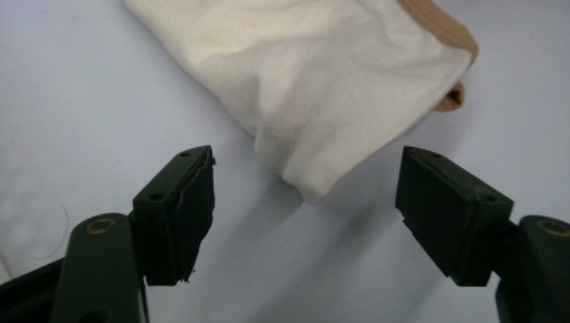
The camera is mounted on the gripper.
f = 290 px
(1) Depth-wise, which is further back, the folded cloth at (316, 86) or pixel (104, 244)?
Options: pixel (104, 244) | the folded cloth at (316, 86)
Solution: the folded cloth at (316, 86)
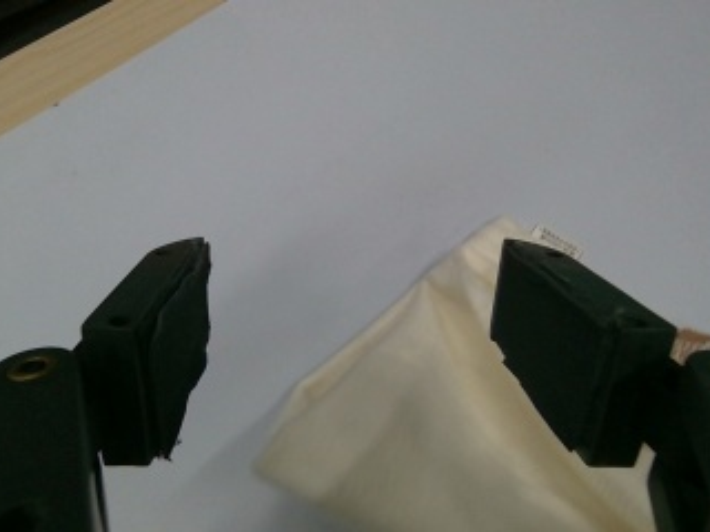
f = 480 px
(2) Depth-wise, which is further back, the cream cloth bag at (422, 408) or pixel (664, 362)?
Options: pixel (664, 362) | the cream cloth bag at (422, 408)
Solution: the cream cloth bag at (422, 408)
